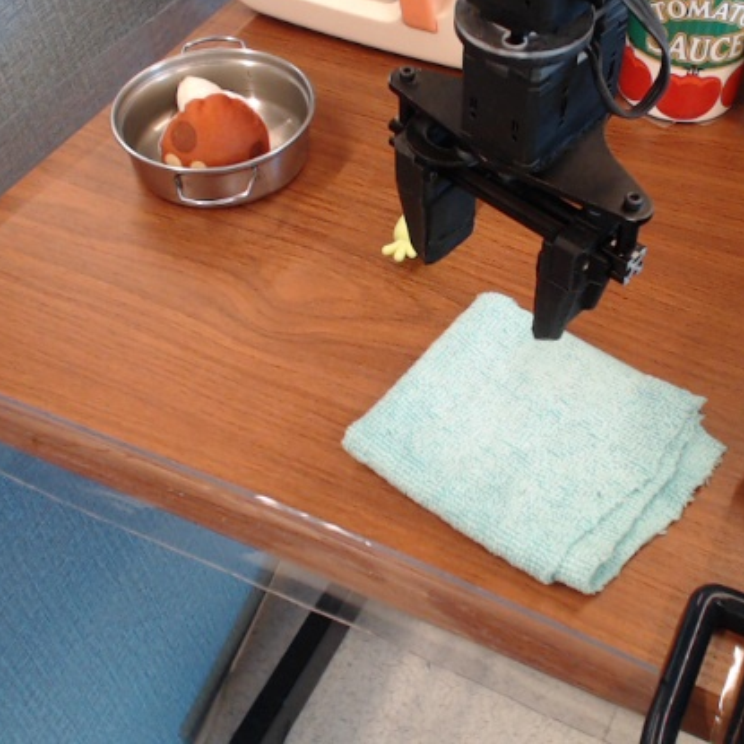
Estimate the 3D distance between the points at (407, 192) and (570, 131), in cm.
6.5
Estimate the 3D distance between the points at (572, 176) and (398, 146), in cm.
6.5
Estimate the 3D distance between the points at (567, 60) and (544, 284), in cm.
7.3
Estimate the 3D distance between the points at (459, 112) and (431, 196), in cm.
3.6
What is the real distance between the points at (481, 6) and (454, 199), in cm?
9.6
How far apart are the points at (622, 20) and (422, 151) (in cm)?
7.9
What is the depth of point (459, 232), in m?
0.400
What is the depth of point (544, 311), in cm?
35.8
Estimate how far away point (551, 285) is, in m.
0.346
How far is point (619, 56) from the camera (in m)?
0.335
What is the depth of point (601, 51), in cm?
32.4
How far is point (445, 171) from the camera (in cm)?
36.6
